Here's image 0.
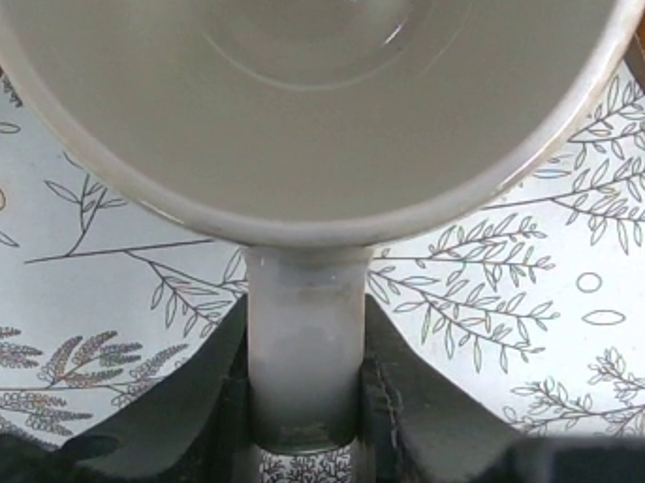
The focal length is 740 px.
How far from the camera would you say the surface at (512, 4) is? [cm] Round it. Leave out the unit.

11

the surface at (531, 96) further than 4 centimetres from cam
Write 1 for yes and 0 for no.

1

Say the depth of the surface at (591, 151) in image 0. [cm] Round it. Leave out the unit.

18

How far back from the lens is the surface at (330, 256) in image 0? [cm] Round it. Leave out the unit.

10

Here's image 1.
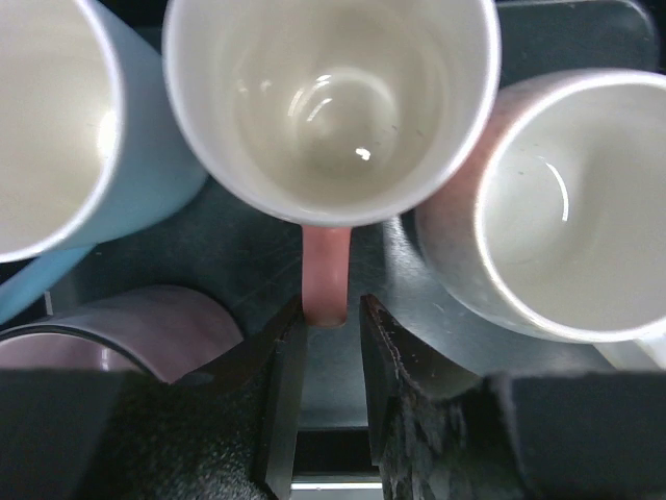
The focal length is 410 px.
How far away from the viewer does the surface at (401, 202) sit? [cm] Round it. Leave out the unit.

10

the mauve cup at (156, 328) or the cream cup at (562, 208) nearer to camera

mauve cup

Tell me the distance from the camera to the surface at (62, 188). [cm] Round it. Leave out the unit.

16

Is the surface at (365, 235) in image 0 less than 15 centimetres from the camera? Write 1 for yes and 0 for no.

1

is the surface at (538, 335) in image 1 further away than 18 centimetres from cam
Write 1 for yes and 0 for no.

0

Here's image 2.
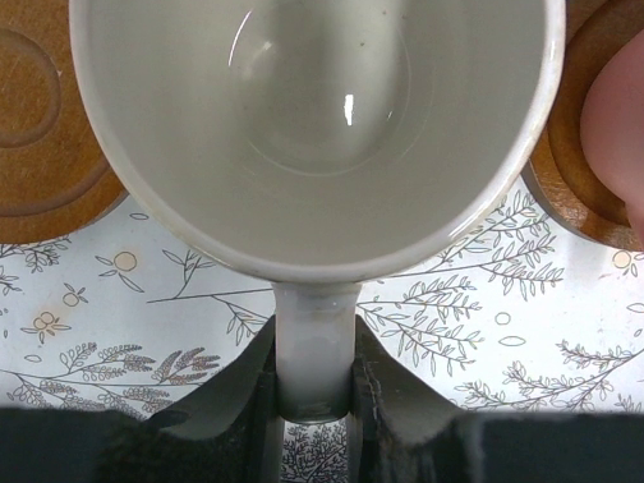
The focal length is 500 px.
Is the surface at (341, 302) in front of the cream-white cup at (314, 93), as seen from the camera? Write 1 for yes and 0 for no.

1

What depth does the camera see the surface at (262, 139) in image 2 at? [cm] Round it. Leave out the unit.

16

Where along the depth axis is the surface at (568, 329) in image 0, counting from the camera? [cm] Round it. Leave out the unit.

20

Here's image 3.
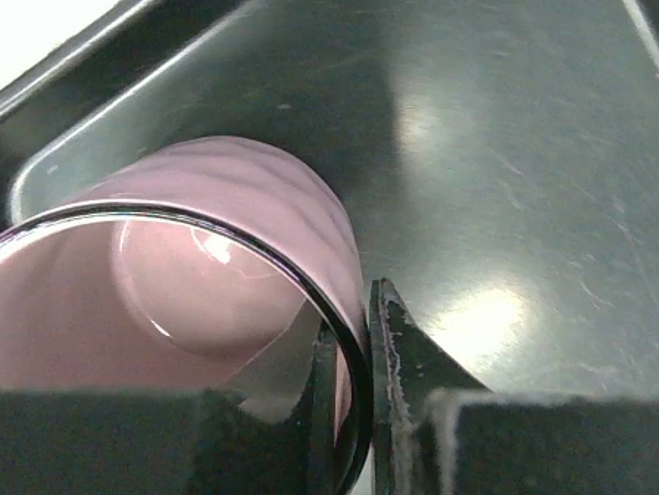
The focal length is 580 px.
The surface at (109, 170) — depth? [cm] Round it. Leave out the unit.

19

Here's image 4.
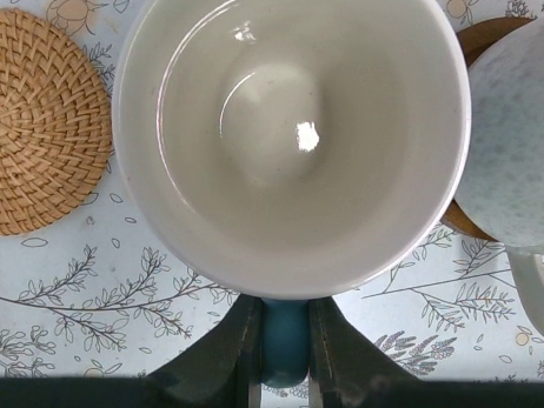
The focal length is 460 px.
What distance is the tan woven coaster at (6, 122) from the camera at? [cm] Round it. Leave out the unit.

21

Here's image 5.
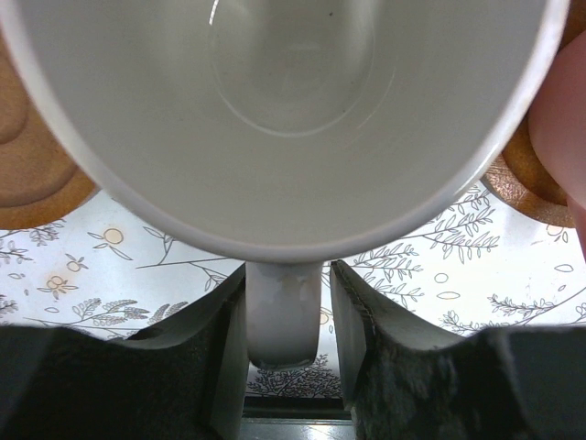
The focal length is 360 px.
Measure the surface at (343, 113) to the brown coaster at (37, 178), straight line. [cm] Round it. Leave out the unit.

13

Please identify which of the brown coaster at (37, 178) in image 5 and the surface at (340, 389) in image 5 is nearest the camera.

brown coaster at (37, 178) in image 5

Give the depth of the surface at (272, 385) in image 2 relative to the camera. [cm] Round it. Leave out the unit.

11

